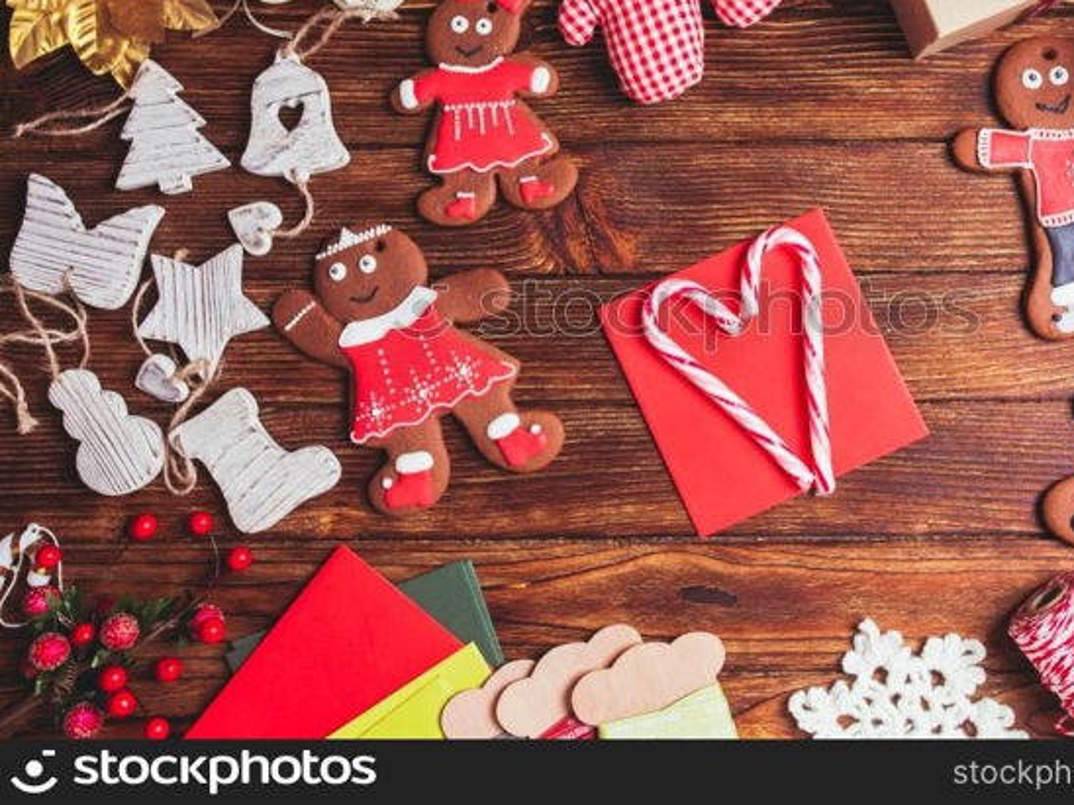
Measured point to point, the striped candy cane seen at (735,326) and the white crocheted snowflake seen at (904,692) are 19 cm apart.
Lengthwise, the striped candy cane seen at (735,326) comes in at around 11 cm.
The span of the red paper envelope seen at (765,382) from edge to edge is 12 cm.
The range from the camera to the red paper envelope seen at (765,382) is 71 cm.
